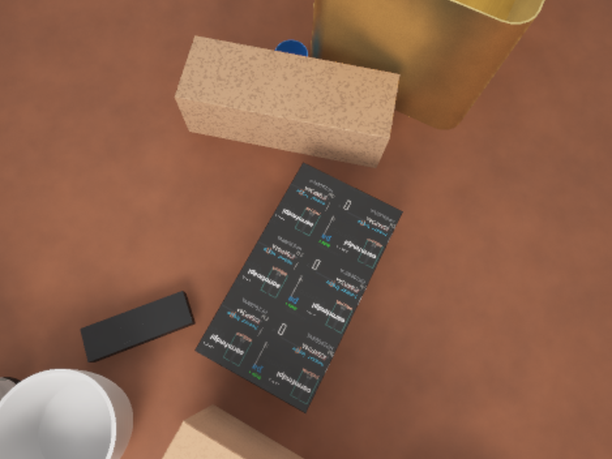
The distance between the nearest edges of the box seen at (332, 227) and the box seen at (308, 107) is 3.7 cm.
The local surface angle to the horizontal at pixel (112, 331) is 0°.
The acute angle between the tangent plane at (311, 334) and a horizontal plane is 0°.
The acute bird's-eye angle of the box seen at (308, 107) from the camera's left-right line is 11°.
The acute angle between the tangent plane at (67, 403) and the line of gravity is 90°.
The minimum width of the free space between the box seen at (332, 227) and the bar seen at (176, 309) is 2.4 cm.
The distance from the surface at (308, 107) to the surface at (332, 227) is 12.8 cm.
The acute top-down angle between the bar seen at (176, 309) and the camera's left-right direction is 21°.
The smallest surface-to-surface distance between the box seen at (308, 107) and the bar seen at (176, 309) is 18.6 cm.
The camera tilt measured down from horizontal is 74°.
